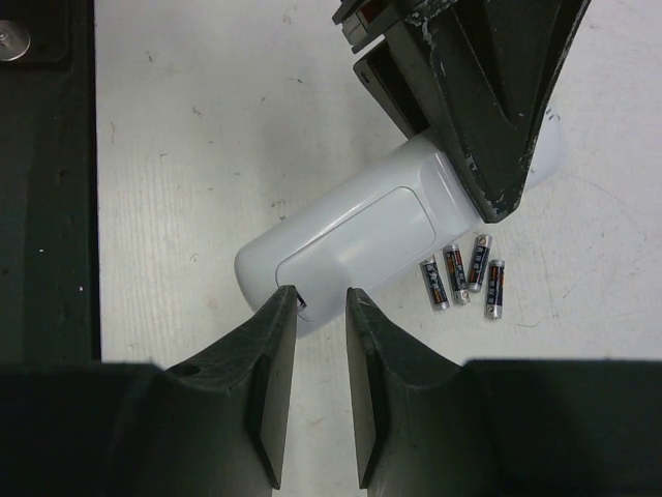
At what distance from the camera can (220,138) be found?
0.287 m

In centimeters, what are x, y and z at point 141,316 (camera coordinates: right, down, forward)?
(-11.8, 4.4, 25.6)

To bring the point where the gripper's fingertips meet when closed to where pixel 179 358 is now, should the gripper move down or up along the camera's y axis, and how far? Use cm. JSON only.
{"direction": "down", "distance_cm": 5.1}

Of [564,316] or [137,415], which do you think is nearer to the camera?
[137,415]

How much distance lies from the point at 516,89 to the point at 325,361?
19.6 centimetres

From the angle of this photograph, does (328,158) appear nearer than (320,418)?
No

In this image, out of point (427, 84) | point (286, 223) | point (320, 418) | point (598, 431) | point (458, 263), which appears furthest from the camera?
point (458, 263)

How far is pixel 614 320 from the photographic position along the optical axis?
0.309m

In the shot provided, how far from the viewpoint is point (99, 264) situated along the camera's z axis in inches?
10.15

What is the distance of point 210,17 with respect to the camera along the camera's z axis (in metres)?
0.304

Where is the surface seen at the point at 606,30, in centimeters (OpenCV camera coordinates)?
(25.1, -19.6, 36.4)

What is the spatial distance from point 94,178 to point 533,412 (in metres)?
0.298

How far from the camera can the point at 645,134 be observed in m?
0.349

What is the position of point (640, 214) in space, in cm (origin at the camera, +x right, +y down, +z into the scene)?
(25.7, -2.7, 33.2)

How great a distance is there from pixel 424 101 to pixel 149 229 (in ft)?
0.662

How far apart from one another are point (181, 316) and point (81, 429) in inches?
9.56

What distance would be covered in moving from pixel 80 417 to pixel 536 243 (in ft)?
1.089

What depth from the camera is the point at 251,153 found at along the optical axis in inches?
11.34

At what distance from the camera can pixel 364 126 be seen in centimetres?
30.6

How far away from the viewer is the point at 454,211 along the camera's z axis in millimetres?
153

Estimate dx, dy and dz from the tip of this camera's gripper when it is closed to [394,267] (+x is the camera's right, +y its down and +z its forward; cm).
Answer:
(2.8, -1.1, 0.4)

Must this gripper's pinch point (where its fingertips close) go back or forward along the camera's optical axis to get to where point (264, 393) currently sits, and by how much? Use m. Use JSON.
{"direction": "back", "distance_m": 0.077}

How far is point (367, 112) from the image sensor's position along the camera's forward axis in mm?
309

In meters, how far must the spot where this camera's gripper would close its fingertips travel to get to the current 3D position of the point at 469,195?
0.067

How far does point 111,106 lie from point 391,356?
0.922ft

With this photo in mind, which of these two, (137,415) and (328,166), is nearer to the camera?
(137,415)

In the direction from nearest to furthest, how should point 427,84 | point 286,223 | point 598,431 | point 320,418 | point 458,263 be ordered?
1. point 598,431
2. point 427,84
3. point 286,223
4. point 320,418
5. point 458,263
